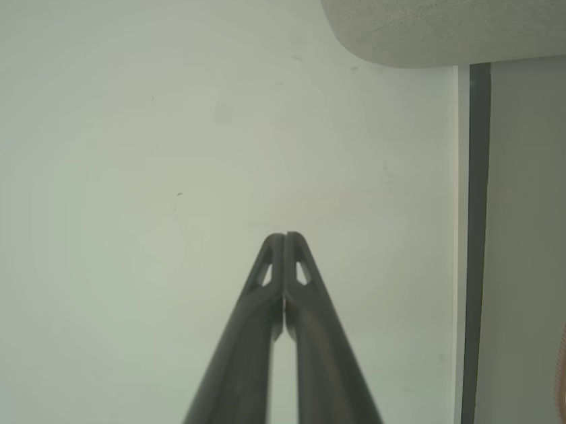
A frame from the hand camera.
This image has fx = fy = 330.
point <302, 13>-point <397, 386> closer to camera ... point <302, 13>
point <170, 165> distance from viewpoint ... 546 millimetres
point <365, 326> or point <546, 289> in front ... point <546, 289>
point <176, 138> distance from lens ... 539 millimetres
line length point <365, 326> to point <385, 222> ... 225 millimetres
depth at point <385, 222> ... 625 millimetres
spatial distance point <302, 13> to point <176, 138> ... 275 millimetres
